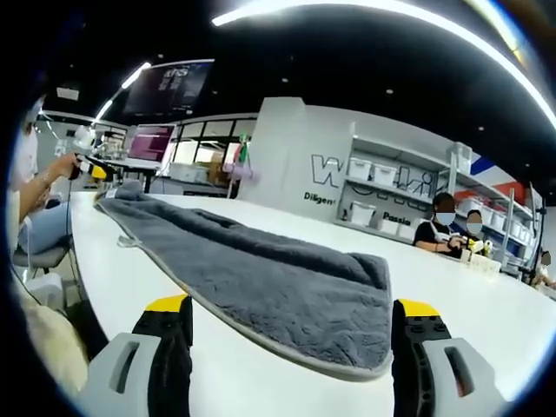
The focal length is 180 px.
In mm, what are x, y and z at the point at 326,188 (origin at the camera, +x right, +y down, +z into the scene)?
(584, -466, 2840)

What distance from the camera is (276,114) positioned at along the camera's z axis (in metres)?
2.90

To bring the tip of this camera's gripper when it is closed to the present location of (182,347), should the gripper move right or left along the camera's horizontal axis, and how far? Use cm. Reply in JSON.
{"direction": "left", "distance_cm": 6.4}

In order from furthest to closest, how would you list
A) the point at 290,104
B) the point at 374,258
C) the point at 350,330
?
1. the point at 290,104
2. the point at 374,258
3. the point at 350,330

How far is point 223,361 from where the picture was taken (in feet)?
0.30

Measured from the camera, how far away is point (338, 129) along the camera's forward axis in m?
2.73

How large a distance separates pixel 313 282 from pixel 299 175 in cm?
281.3

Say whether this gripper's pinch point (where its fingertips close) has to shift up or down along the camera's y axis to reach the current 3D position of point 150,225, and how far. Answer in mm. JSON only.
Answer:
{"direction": "up", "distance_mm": 40}

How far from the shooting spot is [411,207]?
2420 mm

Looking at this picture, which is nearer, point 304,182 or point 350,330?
point 350,330

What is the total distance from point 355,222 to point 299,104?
2224 mm

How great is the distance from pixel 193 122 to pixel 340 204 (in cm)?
474.0

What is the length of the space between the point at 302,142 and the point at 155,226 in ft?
9.63

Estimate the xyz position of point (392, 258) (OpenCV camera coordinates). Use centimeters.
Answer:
(33.8, 13.4, 52.6)

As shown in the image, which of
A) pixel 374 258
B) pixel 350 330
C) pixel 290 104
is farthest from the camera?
pixel 290 104

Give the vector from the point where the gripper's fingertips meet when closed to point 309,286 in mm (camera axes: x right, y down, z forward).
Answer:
(16, 37, 106)

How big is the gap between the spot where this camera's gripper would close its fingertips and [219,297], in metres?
0.09

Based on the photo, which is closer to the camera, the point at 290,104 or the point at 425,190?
the point at 425,190

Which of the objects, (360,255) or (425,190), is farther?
(425,190)

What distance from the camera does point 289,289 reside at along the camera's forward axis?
8.48 inches

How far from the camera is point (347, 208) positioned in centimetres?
273.7

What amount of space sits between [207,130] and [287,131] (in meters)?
2.74

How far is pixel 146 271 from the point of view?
16.2cm

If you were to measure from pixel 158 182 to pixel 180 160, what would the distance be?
2.90 metres

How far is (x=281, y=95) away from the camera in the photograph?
284.5 centimetres

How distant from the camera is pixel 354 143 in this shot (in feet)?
7.61

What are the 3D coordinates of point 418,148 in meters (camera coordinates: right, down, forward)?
(2.118, -1.127, 2.320)
